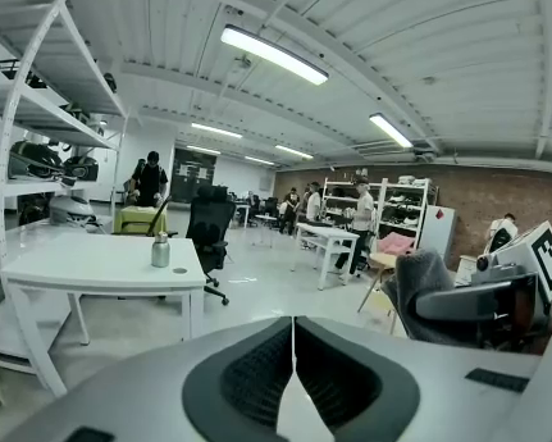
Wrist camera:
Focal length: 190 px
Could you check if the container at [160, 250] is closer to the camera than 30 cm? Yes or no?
No

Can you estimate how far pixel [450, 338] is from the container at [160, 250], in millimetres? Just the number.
862

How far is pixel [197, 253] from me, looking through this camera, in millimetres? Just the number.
2008

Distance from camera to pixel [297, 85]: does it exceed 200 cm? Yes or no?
Yes

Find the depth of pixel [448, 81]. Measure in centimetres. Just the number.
152.0

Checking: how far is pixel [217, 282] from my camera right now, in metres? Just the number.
2.177

